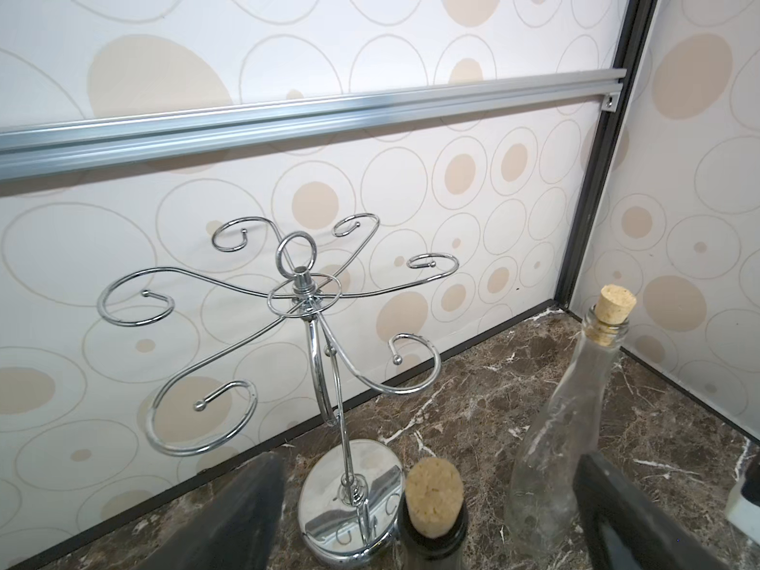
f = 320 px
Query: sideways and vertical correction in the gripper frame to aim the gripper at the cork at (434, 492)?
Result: 0.1 inches right; 1.3 inches down.
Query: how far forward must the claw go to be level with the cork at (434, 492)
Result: Roughly 0.5 inches.
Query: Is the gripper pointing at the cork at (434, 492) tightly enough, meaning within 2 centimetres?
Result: Nope
